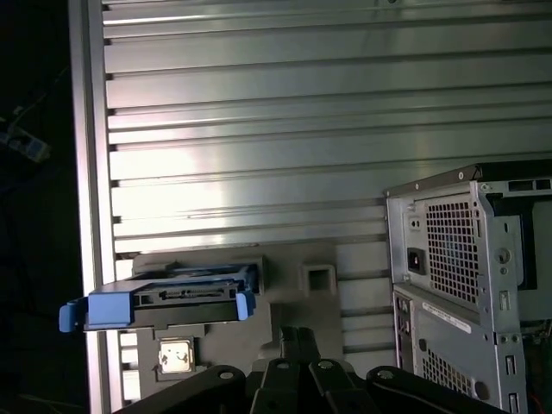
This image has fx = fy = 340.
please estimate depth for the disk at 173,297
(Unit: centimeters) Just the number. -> 21.7
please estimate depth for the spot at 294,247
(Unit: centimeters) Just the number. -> 36.9
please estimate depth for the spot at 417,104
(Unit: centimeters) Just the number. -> 38.3
